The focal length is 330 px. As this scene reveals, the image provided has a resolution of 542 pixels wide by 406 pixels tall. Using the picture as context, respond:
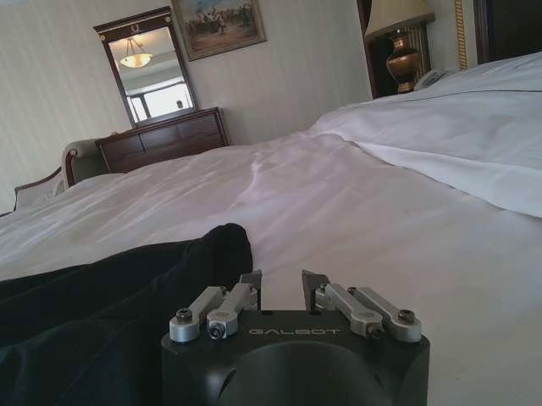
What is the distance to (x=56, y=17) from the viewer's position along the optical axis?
3.102 m

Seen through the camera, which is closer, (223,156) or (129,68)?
(223,156)

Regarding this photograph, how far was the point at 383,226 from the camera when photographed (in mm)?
303

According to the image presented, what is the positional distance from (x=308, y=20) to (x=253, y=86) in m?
0.826

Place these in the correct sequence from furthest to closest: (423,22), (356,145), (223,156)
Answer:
(423,22)
(223,156)
(356,145)

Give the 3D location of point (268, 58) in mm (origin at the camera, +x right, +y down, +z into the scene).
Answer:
(13, -1478, 3312)

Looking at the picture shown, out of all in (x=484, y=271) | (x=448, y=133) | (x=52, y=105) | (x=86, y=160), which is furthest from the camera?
(x=52, y=105)

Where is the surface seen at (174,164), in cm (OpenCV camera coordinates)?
(-38.0, -17.0, 135.9)

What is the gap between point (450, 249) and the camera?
0.242 meters

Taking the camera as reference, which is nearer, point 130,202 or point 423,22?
point 130,202

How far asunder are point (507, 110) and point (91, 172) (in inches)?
128.01

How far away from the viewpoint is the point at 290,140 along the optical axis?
1.344m

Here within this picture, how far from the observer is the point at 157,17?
3.116 metres

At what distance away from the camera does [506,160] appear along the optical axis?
0.283 metres

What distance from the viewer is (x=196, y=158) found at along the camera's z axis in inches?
55.43

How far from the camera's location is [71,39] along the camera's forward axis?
3.157m

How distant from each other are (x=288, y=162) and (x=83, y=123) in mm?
3351

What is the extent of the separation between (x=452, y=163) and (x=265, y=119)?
3239 millimetres

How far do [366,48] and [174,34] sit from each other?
1.863 meters

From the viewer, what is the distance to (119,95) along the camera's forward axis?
3303 mm

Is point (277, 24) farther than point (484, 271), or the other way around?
point (277, 24)

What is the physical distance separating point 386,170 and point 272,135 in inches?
123.29

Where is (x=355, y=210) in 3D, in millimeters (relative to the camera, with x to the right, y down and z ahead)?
(93, 5, 351)
